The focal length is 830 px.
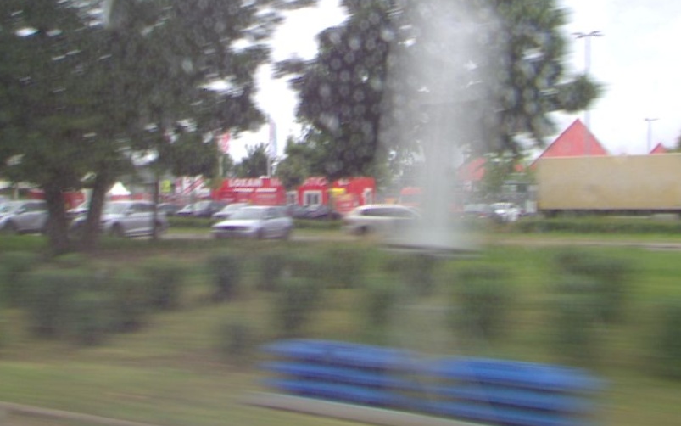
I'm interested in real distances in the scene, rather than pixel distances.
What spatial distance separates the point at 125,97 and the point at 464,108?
1523cm

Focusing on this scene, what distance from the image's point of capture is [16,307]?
37.3 feet

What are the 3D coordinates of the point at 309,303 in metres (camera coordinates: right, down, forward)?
(-0.35, 0.94, 9.02)

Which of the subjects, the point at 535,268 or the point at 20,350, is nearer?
the point at 20,350

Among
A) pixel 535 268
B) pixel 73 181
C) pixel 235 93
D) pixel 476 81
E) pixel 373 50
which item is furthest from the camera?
pixel 235 93

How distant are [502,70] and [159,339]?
14.3 metres

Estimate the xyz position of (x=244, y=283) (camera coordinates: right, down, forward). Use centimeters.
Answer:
(-162, 113, 1381)

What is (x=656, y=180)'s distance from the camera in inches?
1591

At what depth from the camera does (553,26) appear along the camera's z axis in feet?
69.6

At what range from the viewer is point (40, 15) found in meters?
18.8

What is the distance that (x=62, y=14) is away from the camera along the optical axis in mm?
19384

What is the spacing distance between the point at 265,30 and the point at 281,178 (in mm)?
42993

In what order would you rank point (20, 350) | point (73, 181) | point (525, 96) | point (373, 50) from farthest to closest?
point (525, 96)
point (373, 50)
point (73, 181)
point (20, 350)

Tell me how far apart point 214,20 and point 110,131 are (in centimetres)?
619

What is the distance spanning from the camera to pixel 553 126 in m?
23.7

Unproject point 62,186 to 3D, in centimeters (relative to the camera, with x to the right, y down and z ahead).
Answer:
(-654, -60, 1901)

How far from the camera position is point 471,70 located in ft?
18.6

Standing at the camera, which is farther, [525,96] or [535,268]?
[525,96]

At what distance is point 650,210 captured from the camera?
4058 cm

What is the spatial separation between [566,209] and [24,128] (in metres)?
29.6

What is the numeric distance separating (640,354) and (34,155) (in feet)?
46.2

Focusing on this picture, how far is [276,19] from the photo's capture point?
22.2 metres
